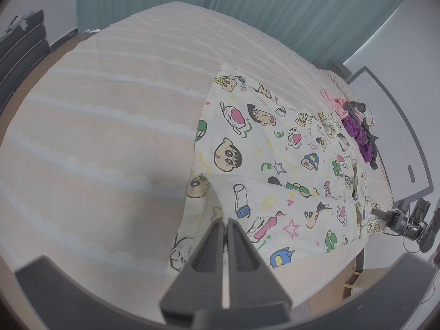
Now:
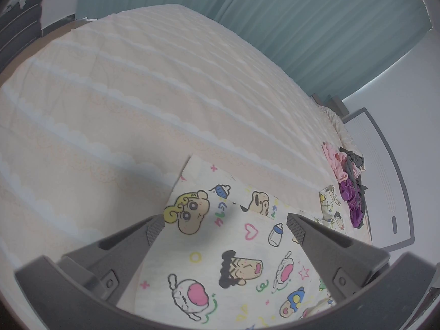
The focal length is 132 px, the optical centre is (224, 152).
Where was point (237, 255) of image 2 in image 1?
[256, 108]
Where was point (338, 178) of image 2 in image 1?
[339, 115]
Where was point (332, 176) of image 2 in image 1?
[332, 111]
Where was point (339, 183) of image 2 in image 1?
[342, 119]
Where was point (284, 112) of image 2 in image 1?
[279, 63]
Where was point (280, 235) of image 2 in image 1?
[284, 113]
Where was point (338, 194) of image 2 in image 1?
[341, 126]
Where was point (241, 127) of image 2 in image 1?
[246, 64]
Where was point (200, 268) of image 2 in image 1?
[235, 106]
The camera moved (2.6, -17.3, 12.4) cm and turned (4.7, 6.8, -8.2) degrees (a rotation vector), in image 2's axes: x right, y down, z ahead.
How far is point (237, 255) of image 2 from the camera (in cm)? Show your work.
Match in image 1: (256, 108)
Lens distortion: too large to triangulate
Estimated depth ≈ 12.6 cm
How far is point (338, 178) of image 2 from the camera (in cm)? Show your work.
Match in image 1: (339, 115)
Lens distortion: too large to triangulate
Estimated depth ≈ 45.6 cm
